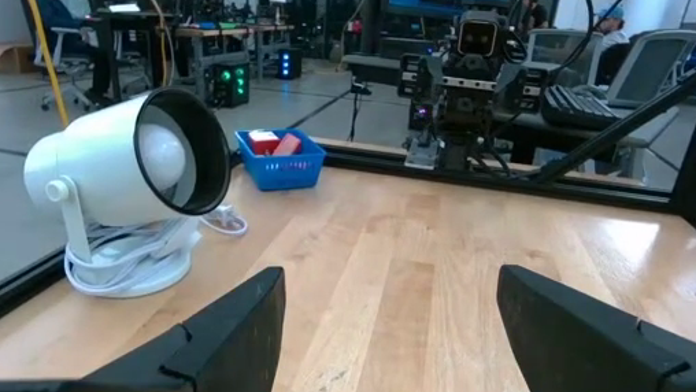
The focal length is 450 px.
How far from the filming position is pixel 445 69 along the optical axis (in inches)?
22.62

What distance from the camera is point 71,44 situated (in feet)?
13.681

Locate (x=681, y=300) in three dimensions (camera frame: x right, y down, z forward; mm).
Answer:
(351, 110, 460)

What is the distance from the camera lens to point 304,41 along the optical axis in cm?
511.2

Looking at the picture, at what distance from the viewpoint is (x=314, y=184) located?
0.692 meters

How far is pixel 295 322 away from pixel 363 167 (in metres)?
0.429

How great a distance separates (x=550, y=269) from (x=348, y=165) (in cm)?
39.0

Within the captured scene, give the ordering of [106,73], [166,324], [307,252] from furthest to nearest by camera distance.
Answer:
1. [106,73]
2. [307,252]
3. [166,324]

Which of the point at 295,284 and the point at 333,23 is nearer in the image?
the point at 295,284

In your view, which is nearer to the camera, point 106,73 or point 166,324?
point 166,324

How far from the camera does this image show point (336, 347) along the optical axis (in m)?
0.363

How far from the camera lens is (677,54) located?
1495mm

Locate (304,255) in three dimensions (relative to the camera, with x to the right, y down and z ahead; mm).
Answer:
(-48, 67, 498)

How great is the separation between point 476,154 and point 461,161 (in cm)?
2.9

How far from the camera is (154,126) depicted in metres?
0.371

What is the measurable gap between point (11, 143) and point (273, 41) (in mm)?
2928

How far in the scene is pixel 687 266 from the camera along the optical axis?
1.732 feet

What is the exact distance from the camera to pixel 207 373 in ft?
0.204

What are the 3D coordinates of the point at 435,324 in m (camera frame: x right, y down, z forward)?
(0.079, 0.116, 0.400)

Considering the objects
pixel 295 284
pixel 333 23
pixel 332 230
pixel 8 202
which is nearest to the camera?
pixel 295 284

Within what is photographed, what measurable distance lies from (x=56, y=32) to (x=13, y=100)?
2.784 feet

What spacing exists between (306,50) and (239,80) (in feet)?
3.086

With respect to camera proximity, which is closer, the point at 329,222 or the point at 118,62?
the point at 329,222
